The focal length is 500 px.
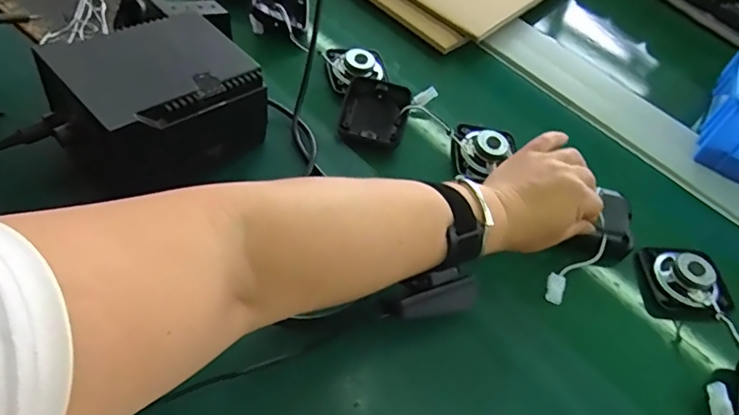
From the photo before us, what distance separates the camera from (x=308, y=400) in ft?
1.121

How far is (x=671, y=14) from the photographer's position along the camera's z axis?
0.746m

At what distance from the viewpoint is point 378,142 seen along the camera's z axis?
0.504 metres

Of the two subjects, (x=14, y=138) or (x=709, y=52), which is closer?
(x=14, y=138)

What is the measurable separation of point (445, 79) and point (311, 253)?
41.6 cm

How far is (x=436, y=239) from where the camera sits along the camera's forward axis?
0.329 meters

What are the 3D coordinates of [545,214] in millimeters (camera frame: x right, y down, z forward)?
(132, 5, 378)

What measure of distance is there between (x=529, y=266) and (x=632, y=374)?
11.5 centimetres

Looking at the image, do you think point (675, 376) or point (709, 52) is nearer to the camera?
point (675, 376)

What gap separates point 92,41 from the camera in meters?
0.406

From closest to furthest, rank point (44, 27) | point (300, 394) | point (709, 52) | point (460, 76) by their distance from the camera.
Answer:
point (300, 394) < point (44, 27) < point (460, 76) < point (709, 52)

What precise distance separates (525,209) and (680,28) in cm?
57.8

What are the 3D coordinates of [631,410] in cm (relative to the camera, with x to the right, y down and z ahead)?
(20.9, 16.2, 40.1)

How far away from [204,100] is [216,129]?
52 millimetres

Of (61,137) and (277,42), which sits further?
(277,42)

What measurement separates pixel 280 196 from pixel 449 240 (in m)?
0.133

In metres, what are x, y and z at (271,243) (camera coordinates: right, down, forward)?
(-0.048, 0.018, 0.246)

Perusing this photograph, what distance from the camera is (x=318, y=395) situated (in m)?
0.345

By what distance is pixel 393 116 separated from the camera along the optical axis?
0.530m

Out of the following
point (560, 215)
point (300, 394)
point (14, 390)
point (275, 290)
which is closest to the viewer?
point (14, 390)

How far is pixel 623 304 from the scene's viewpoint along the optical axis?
412 mm

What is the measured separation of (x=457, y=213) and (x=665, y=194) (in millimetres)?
630

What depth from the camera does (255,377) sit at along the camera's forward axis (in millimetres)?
333
